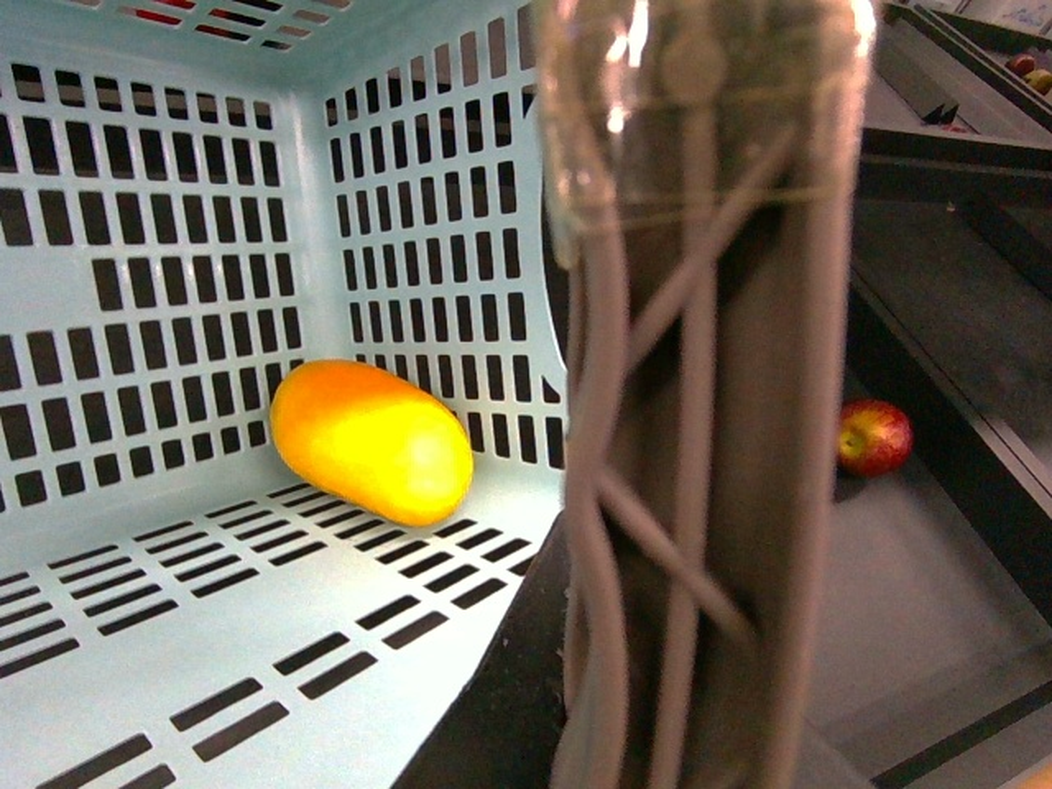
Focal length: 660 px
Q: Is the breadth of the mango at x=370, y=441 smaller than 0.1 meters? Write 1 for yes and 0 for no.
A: 1
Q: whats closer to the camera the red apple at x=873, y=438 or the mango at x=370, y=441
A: It looks like the mango is nearer.
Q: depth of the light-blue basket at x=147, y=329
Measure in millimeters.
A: That's 294 millimeters.
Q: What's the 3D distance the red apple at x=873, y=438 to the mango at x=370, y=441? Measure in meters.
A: Looks like 0.581 meters.
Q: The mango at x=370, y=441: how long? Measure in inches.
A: I'd guess 4.1 inches.
